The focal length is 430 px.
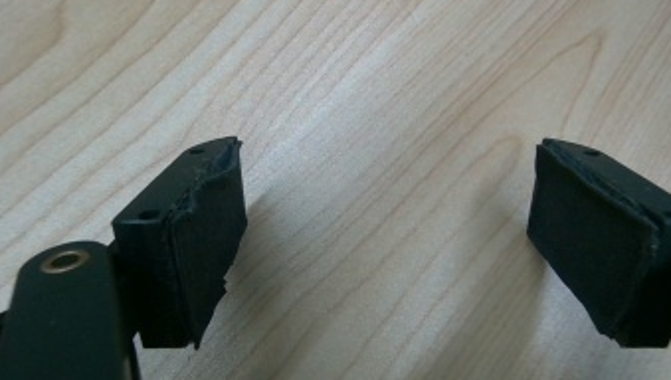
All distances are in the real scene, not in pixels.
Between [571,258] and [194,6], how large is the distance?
12.5cm

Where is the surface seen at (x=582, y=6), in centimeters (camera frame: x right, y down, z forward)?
(8.0, -5.9, 13.2)

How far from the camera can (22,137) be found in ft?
0.389

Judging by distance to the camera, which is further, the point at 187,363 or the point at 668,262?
the point at 187,363

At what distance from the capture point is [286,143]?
116mm

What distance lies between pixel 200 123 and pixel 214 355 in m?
0.060

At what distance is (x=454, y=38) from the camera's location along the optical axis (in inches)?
5.06

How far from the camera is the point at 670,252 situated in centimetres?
5.9

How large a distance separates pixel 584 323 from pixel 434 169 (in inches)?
1.99

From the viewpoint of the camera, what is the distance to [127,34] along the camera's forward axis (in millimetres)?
131

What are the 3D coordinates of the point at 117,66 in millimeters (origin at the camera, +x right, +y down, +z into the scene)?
(-63, -36, 127)

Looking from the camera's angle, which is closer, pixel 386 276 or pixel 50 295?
pixel 50 295

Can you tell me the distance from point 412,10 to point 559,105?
0.053m

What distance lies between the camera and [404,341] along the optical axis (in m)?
0.097

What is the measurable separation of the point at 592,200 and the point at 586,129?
5.5 cm

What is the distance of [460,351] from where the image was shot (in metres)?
0.096

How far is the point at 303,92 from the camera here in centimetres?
12.2

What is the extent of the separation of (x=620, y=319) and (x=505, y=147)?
5.8 centimetres

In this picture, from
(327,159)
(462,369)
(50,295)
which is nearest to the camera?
(50,295)

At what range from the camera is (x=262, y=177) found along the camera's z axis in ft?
0.370

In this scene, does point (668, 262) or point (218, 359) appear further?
point (218, 359)

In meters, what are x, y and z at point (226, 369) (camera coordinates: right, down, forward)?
(-0.024, 0.040, 0.097)

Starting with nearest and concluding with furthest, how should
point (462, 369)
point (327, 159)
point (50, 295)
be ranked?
point (50, 295) < point (462, 369) < point (327, 159)
